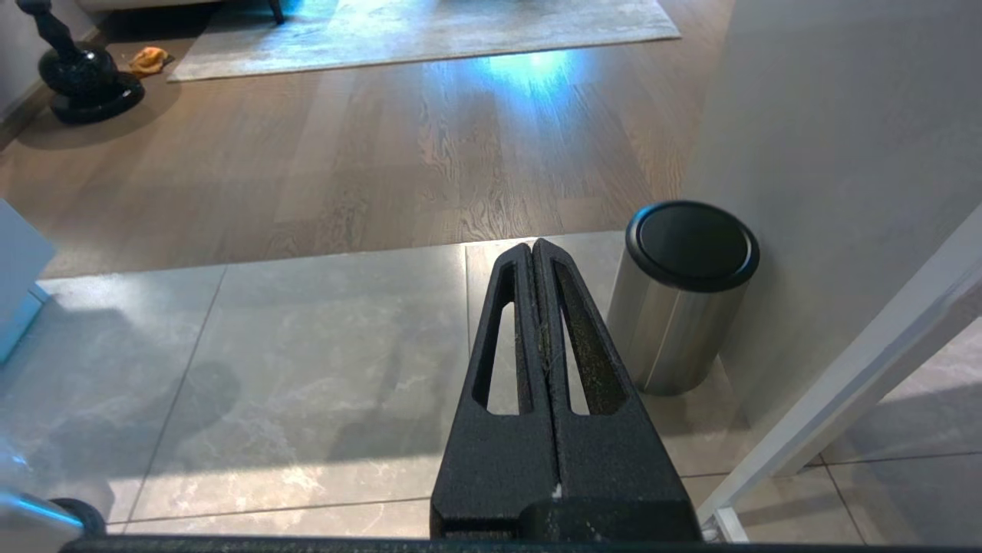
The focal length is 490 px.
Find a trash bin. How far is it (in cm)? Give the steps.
Location: (690, 258)
Edge pixels: (618, 271), (730, 322)
Size in the image = √((730 - 618)² + (322 - 271)²) = 123 px
True size ≈ 19.4 cm
Depth = focal length × true size / size in the image = 490 × 19.4 / 123 = 77.3 cm
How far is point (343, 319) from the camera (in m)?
1.079
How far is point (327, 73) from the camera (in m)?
1.826
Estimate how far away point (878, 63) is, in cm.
53.4
